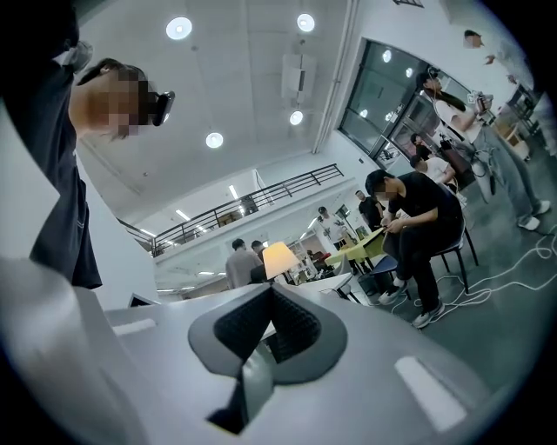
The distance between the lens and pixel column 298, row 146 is 5.3 m.
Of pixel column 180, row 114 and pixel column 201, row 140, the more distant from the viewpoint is pixel column 201, row 140.
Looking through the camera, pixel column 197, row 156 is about 3.9 m away.
